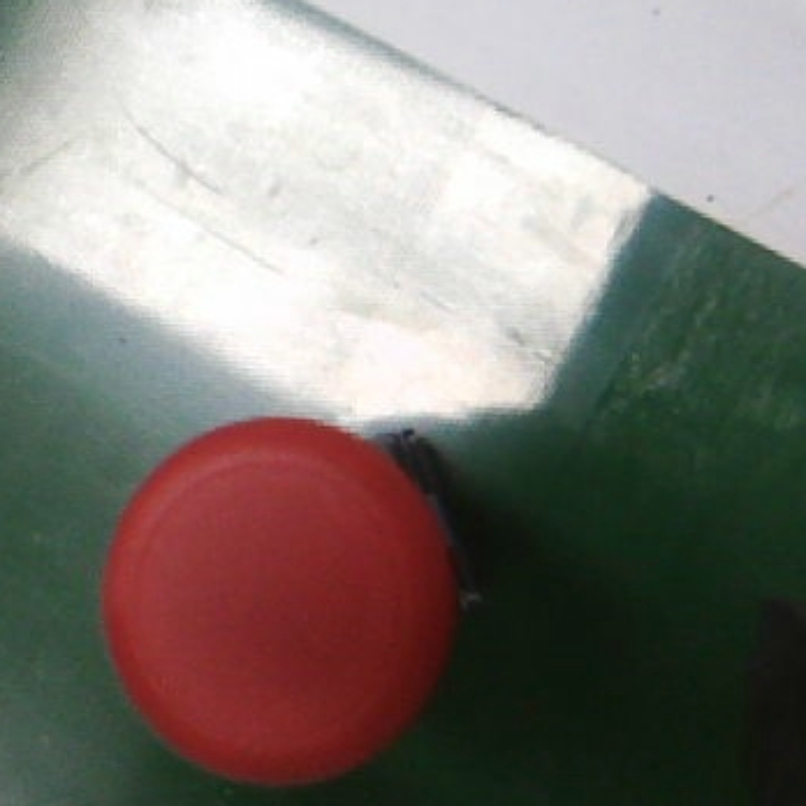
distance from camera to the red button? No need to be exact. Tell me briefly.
Its depth is about 5 in.

